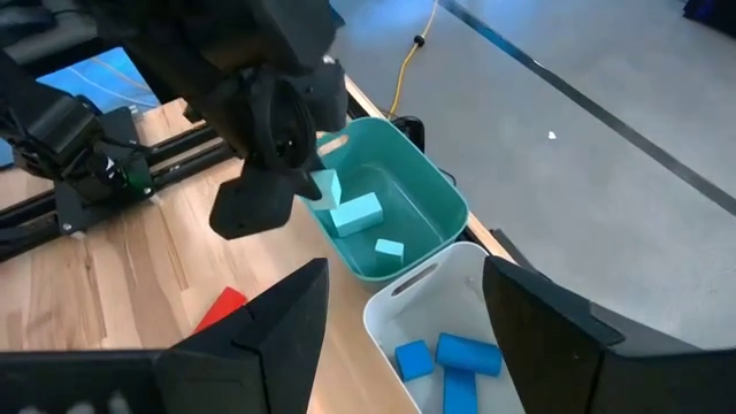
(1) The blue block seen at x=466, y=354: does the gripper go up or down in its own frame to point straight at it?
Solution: down
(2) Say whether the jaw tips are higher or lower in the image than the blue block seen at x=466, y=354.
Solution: higher
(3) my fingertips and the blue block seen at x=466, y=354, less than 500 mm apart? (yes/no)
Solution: yes
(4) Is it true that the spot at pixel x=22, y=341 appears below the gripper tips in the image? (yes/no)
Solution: yes
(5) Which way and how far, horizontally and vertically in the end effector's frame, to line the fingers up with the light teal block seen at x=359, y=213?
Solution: 32 mm to the left / 110 mm down
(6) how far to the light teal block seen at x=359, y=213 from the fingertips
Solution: 345 mm
